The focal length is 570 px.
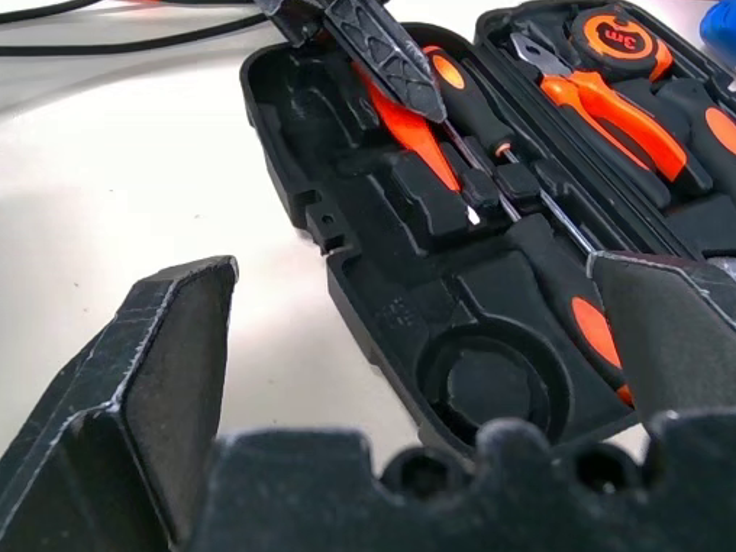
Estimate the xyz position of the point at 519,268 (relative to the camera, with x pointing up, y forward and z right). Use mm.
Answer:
(3, 244, 65)

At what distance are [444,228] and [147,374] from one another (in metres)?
0.20

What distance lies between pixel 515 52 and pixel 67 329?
0.925 feet

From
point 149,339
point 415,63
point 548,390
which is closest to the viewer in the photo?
point 149,339

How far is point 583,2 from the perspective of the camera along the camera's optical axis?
14.13 inches

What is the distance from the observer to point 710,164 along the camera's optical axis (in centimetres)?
29.6

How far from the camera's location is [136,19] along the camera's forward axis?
0.34 meters

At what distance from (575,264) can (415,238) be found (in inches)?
2.83

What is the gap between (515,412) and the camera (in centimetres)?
21.2

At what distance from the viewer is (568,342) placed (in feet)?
0.75

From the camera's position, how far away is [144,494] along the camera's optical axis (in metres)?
0.06

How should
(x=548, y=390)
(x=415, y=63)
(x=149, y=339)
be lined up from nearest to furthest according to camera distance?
(x=149, y=339) → (x=548, y=390) → (x=415, y=63)

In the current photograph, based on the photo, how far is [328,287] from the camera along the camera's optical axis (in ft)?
0.80

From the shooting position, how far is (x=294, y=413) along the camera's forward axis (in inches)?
8.51

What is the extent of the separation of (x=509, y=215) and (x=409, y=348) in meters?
0.09

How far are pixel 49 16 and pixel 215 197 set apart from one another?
167 millimetres

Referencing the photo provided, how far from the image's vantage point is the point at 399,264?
0.25m

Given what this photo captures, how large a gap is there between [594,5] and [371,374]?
0.29 meters

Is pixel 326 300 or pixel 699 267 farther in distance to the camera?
pixel 326 300

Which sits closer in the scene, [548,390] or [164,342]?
[164,342]

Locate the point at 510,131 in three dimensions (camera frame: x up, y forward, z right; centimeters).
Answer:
(7.4, 29.0, 7.3)

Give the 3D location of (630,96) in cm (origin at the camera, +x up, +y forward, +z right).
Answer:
(10.4, 32.3, 15.2)
